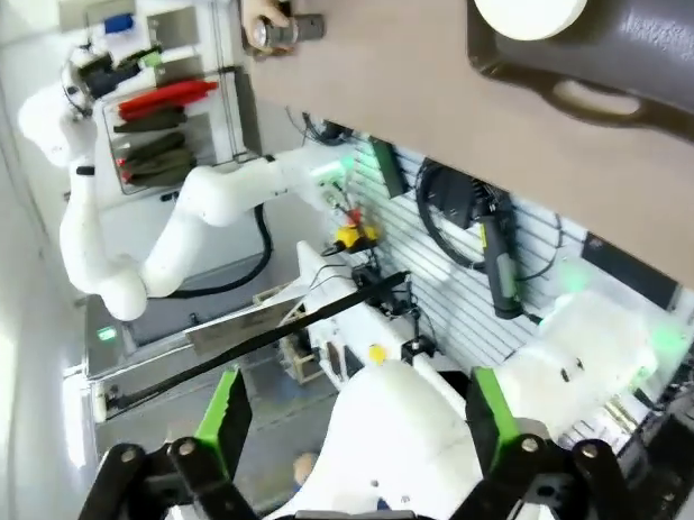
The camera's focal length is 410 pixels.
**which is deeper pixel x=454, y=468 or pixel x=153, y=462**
pixel x=454, y=468

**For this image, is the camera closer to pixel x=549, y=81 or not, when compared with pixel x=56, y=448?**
yes

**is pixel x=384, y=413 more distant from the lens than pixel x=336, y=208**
no

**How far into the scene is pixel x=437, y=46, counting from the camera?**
43.6 centimeters

